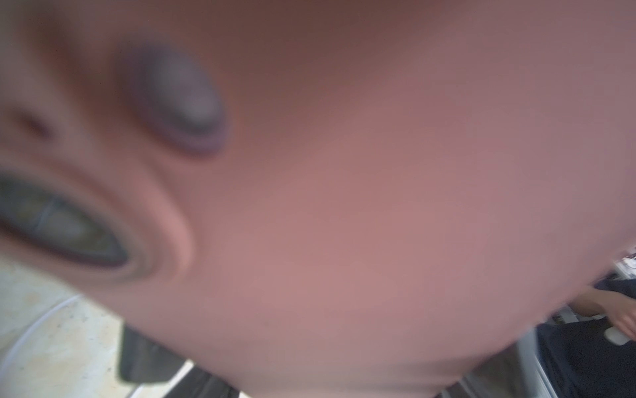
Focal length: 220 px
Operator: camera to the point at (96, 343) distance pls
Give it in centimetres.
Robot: about 22.0 cm
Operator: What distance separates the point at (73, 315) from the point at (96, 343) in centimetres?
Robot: about 3.5 cm
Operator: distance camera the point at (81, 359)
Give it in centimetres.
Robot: about 21.0 cm
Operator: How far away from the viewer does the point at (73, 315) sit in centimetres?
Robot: about 22.2 cm
